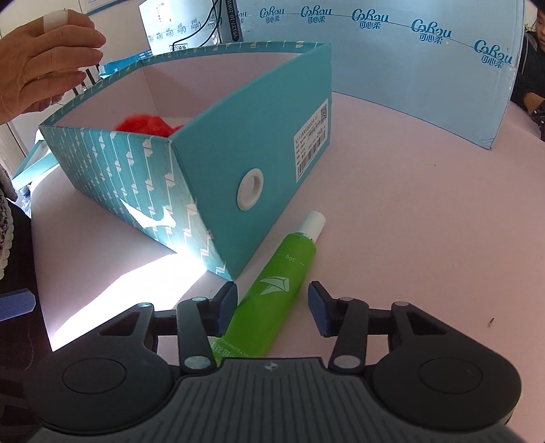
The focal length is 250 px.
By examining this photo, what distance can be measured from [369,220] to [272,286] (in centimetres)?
10.2

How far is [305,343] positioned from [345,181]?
15.2 centimetres

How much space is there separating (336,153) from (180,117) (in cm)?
25.2

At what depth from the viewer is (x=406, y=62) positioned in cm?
24.8

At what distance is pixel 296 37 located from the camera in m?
0.320

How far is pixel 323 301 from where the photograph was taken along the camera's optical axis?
0.336ft

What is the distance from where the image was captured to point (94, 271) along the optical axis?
19.4cm

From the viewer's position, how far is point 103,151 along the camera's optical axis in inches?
5.03

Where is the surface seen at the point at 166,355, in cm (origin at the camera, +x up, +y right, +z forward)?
(-8.4, -7.0, 14.5)

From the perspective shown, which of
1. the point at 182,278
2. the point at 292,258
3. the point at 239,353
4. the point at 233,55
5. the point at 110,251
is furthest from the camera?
the point at 233,55

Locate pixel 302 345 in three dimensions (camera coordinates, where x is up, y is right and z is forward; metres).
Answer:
(-0.072, 0.019, 0.145)

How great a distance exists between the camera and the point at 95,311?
16.8cm

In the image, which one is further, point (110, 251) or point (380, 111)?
point (380, 111)

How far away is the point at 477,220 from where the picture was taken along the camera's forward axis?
7.28 inches

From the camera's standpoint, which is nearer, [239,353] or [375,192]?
[239,353]

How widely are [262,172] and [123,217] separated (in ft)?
0.508

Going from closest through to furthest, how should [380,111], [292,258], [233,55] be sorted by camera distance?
[292,258], [233,55], [380,111]

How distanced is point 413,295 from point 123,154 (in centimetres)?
20.3

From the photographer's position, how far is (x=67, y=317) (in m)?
0.165

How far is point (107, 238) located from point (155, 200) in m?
0.128

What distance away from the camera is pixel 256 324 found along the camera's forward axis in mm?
140

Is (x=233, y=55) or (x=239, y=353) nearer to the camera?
(x=239, y=353)

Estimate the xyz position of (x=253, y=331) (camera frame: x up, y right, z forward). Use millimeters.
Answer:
(-58, -10, 137)
